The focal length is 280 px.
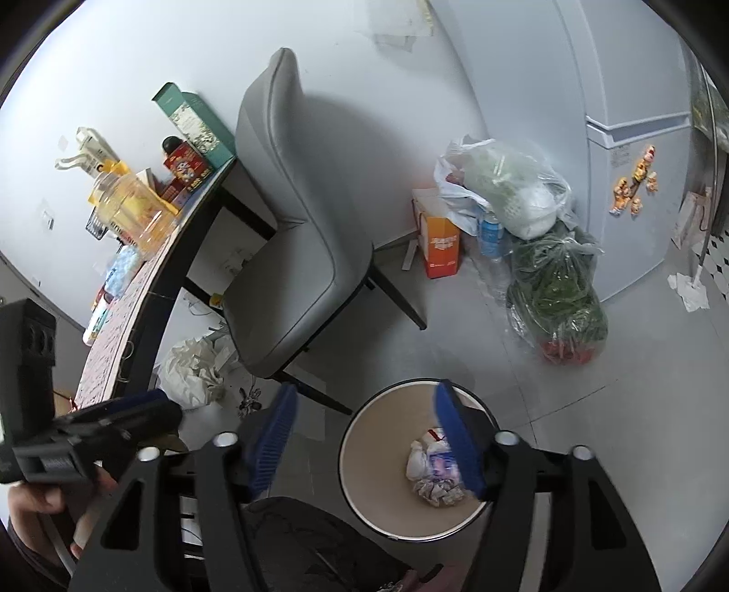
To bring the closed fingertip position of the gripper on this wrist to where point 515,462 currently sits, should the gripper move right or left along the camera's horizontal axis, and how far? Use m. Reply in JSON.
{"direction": "right", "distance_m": 0.043}

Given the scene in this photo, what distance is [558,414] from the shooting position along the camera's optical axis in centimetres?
57.9

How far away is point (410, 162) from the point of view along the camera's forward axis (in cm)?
83.8

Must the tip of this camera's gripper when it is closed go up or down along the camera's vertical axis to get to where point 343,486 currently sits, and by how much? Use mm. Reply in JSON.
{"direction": "down", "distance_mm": 221}

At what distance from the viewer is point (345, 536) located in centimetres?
29.6

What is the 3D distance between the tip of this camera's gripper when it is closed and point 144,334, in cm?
34.2

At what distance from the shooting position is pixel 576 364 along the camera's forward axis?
24.18 inches

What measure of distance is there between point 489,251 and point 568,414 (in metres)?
0.493

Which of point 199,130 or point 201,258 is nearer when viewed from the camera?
point 199,130

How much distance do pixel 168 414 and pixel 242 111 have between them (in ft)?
2.675

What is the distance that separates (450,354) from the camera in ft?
2.747

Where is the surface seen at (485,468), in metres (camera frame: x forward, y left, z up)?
(0.068, -0.036, -0.046)

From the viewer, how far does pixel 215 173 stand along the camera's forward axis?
639 mm

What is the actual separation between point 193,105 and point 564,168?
988mm

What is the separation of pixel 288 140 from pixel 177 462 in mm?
456

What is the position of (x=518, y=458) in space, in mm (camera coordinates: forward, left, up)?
(66, -46, -43)

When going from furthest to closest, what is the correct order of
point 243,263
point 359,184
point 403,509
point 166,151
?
point 243,263 > point 359,184 > point 166,151 > point 403,509

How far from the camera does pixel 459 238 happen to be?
2.994ft

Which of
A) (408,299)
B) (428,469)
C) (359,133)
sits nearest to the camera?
(428,469)

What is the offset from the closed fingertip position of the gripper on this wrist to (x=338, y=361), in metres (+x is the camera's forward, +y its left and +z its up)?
(0.891, 0.097, -0.144)

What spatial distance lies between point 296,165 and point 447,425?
0.444 metres

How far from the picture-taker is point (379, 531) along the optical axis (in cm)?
29.6

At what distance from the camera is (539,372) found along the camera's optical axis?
66.5 centimetres

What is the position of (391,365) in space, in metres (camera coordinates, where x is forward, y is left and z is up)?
(0.915, -0.089, -0.177)

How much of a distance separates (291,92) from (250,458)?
0.505 metres

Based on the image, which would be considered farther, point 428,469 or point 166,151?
point 166,151
